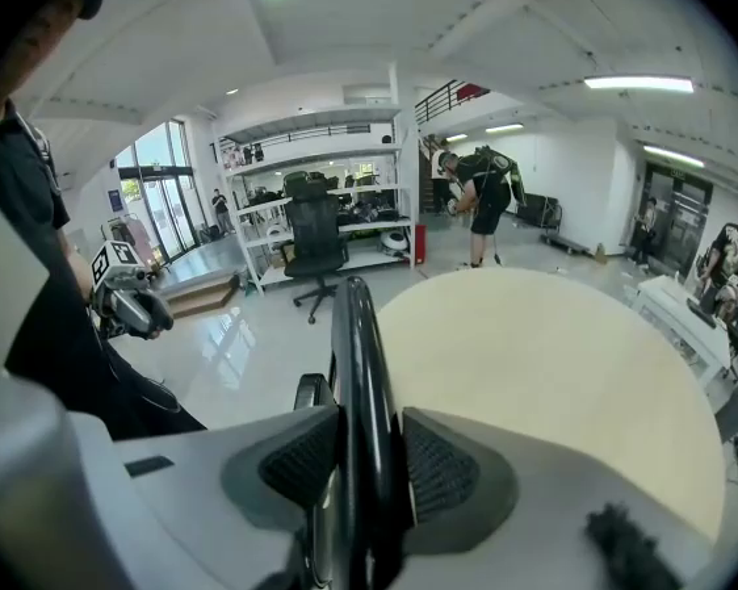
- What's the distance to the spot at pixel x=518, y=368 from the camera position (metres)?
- Around 0.303 metres.
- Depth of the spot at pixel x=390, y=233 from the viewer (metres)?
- Depth: 2.528 metres.
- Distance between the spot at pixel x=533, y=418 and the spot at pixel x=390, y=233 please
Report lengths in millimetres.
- 2515 millimetres or so.
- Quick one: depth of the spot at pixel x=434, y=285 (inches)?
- That's 23.3 inches.
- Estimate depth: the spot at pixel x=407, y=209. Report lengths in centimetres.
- About 242.1 centimetres.
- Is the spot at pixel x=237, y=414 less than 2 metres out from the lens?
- yes
